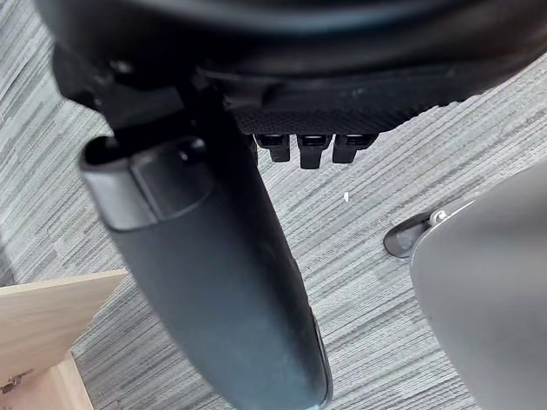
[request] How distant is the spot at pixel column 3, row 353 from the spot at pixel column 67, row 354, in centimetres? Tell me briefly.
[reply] Just about 29.9 centimetres.
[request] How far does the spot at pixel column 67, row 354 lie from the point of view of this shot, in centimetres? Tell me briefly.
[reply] Approximately 86.3 centimetres.
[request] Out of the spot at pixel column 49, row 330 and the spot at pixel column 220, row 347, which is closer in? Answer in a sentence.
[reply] The spot at pixel column 220, row 347 is closest.
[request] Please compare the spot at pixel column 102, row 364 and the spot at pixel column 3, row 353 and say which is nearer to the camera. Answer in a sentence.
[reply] It's the spot at pixel column 3, row 353.
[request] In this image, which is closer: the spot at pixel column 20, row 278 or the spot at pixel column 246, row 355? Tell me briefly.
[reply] Looks like the spot at pixel column 246, row 355.
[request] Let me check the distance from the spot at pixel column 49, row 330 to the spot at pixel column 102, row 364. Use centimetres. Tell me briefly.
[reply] About 22.3 centimetres.
